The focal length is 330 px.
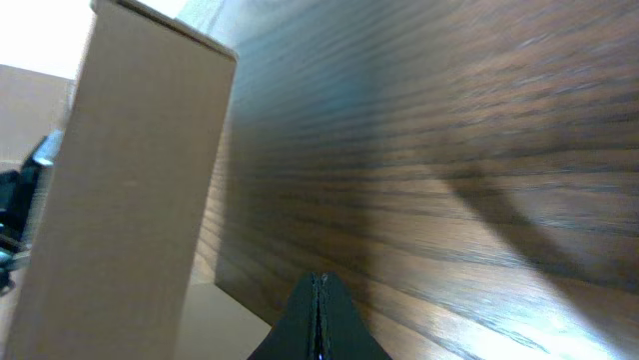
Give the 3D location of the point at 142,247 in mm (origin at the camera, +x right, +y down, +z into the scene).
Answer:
(-46, 18, 85)

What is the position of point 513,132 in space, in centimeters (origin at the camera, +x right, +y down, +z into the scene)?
(6.7, -1.6, 10.9)

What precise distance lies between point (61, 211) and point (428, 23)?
0.475ft

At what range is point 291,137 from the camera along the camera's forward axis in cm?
21.3

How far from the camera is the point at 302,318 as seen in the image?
0.214ft

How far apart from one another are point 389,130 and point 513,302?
8.3cm

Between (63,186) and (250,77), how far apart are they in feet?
0.690

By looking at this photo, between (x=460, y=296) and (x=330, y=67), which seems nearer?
(x=460, y=296)

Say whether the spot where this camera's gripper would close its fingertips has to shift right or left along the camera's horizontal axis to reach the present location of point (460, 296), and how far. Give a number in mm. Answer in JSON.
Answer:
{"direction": "right", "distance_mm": 54}

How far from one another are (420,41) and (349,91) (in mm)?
45

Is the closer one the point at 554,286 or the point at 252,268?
the point at 554,286

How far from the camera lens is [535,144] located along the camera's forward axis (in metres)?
0.104

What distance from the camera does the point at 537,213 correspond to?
0.102m

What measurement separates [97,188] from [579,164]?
132 millimetres

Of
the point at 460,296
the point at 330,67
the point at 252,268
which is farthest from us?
the point at 252,268

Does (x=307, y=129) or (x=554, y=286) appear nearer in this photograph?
(x=554, y=286)

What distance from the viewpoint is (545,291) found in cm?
9.9

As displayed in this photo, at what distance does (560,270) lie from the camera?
9.7 cm

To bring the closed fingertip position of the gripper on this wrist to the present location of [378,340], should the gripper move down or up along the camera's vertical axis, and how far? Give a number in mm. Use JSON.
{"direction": "down", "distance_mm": 39}

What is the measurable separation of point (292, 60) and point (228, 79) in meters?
0.130

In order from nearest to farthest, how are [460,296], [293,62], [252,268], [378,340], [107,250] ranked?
[107,250], [460,296], [378,340], [293,62], [252,268]

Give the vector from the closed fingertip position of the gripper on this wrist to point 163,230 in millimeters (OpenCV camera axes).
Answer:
(-42, -21, -6)

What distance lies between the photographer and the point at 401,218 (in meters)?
0.142

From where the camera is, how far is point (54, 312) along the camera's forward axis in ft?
0.245

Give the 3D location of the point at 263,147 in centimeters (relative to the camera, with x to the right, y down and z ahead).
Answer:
(-4.0, -2.3, 24.1)

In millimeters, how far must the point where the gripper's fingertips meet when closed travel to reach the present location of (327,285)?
16

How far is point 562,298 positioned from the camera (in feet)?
0.314
